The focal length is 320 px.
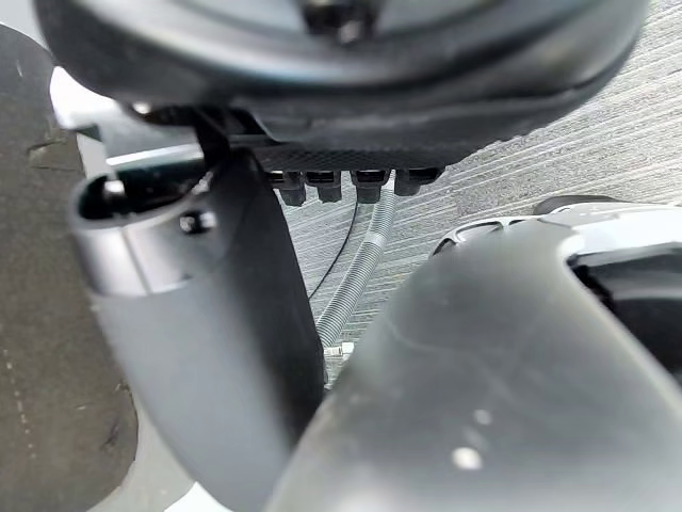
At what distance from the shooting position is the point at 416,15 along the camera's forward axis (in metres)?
0.041

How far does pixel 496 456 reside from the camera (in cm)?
6.7

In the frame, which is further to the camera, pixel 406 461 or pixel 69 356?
pixel 69 356

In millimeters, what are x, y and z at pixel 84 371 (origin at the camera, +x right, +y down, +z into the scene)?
(-116, 49, 142)

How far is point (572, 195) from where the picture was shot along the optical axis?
0.507 metres

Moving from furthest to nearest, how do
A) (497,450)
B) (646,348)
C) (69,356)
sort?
(69,356) > (646,348) > (497,450)

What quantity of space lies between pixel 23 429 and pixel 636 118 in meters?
0.680

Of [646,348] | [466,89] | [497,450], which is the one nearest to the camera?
[466,89]

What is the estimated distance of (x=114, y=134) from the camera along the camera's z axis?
0.168 feet

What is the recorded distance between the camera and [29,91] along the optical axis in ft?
0.455

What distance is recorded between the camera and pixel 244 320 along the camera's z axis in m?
0.056

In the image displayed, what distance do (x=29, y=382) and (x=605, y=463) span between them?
0.604 ft

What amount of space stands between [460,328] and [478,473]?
4.3cm

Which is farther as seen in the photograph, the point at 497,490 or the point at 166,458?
the point at 166,458

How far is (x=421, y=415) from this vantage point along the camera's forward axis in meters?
0.077

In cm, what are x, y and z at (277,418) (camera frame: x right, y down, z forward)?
(-1.3, 3.1, 6.3)

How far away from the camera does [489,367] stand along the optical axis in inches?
3.35

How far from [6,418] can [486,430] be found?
0.163 metres

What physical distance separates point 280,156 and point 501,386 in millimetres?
77

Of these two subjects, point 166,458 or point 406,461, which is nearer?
point 406,461

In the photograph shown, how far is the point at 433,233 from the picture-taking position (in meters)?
0.647

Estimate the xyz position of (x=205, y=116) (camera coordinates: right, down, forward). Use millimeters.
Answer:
(-24, -24, 54)

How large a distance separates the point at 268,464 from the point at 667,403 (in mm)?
88
